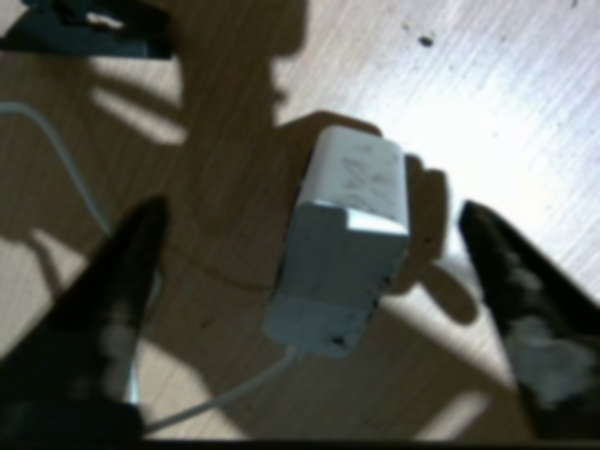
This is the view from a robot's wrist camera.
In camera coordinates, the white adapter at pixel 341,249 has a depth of 10 cm.
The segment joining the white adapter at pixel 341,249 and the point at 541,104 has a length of 10 cm.
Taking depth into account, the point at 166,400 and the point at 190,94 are 15 cm apart.
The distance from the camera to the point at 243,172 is 17 cm.
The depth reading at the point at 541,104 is 15 cm.
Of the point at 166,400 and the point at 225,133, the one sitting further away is the point at 166,400.
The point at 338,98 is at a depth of 15 cm.
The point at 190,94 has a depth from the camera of 16 cm.
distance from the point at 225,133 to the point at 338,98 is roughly 5 cm
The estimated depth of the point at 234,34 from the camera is 15 cm.
